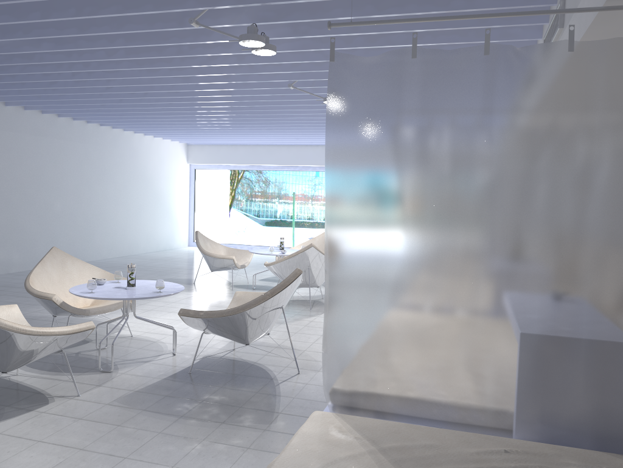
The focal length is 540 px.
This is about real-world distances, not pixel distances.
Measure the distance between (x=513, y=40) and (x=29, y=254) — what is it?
759cm

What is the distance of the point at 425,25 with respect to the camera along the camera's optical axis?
12.4 ft

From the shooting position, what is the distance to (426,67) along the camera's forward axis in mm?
2138

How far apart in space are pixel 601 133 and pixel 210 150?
37.5ft

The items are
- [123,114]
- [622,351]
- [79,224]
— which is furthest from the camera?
[79,224]

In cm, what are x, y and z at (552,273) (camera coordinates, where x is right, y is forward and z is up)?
(90, 202, -15)

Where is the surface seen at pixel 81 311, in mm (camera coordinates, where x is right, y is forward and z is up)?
(-1811, 4254, -612)

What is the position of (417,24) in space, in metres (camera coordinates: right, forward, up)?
(0.74, 3.78, 1.47)

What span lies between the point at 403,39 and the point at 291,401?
2.79m

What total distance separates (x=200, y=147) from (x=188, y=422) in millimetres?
10506

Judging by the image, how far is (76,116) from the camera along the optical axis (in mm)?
8755

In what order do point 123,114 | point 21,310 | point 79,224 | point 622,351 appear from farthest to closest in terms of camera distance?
point 79,224 → point 123,114 → point 21,310 → point 622,351

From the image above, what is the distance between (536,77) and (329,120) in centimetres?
81

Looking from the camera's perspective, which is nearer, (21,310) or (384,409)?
(384,409)

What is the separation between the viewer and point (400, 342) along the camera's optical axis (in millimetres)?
2204

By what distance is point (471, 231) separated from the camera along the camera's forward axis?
212 cm

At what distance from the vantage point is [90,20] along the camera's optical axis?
4128 mm

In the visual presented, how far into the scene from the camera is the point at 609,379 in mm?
2017

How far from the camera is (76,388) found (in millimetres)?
3303

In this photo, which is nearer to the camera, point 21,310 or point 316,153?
point 21,310

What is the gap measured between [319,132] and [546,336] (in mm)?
8095

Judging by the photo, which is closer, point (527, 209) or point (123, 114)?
point (527, 209)

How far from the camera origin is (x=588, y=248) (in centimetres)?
202
